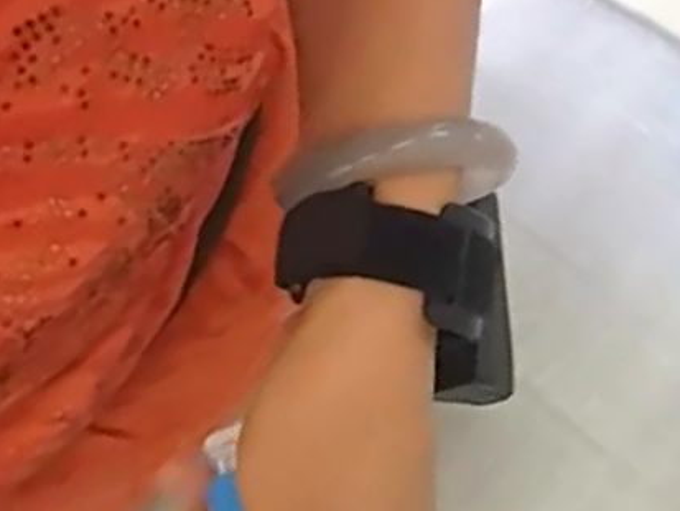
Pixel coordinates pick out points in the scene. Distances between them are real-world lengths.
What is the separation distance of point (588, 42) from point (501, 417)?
18.6 cm

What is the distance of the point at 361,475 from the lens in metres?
0.283

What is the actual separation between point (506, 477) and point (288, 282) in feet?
0.657

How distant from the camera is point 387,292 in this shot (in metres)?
0.288

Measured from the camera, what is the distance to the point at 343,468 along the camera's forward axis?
284 mm

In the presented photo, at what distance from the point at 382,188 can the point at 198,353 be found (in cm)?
11.9

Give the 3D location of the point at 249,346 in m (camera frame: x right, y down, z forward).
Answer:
(-0.031, 0.032, 0.393)

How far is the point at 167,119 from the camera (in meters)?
0.249

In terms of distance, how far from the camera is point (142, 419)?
37.9cm

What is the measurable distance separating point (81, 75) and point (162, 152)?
28 mm

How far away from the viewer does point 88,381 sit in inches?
12.29

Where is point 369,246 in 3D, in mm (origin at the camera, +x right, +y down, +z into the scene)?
(9, -3, 294)

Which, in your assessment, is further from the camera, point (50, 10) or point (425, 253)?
point (425, 253)

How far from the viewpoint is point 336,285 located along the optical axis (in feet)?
0.959

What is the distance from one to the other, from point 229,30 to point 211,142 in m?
0.029

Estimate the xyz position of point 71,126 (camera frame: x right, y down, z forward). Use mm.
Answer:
(-57, -28, 239)

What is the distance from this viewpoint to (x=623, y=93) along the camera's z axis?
0.501 m

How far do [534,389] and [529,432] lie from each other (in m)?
0.019

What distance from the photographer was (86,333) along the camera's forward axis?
0.292 m
